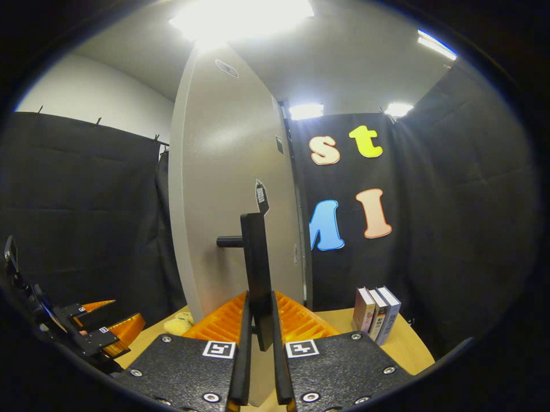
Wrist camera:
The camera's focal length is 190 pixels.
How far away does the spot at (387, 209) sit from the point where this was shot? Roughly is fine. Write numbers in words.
Eighty-four centimetres.
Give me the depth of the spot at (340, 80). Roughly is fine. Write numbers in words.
One hundred eighteen centimetres.
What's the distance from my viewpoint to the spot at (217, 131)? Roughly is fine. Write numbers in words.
Fifteen centimetres.
